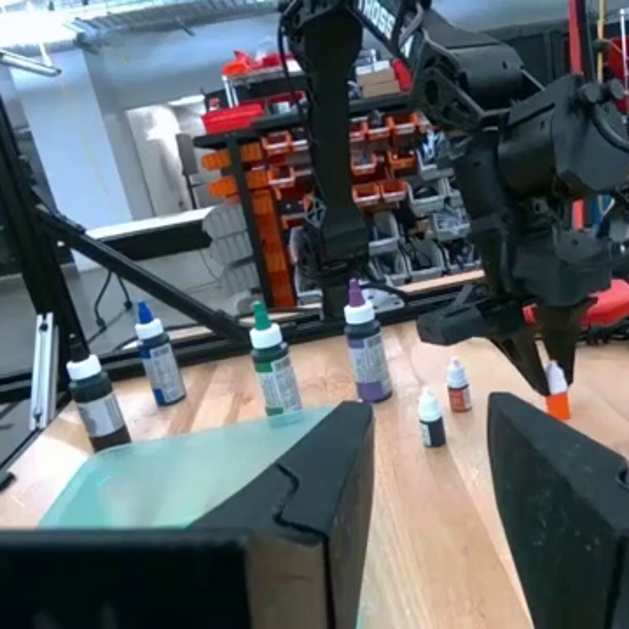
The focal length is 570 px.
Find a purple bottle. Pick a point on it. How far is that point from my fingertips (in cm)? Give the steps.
Where the fingertips would meet: at (432, 413), depth: about 10.9 cm
Purple bottle: at (364, 331), depth: about 53.5 cm
Ahead = object depth - fingertip depth = 53.5 - 10.9 = 42.6 cm
Right of the fingertips: about -2.3 cm
Down from the fingertips: about -0.5 cm
Total distance = sqrt(ahead^2 + right^2 + down^2) = sqrt(42.6^2 + (-2.3)^2 + (-0.5)^2) = 42.7 cm
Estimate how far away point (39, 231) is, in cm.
70.1
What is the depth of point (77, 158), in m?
4.55
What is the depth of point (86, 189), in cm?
460.9
